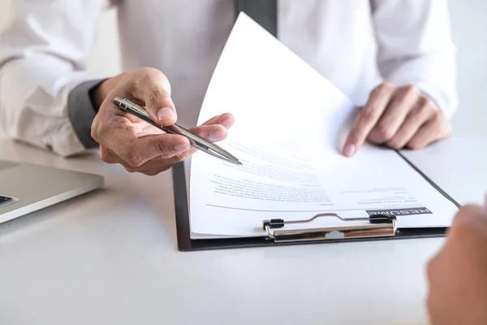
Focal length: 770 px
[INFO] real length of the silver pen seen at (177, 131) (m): 0.12
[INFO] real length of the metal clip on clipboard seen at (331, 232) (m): 0.10
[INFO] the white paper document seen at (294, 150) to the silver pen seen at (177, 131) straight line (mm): 161
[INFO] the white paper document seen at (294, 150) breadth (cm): 18
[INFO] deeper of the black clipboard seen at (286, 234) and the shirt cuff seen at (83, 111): shirt cuff
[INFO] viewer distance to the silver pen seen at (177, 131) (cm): 66
